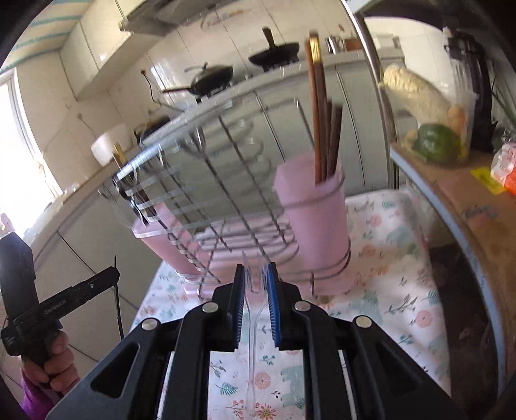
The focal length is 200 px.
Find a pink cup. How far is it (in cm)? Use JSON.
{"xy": [318, 222], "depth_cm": 15.9}
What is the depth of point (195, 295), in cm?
29.1
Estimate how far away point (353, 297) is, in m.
0.213
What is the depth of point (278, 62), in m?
0.837
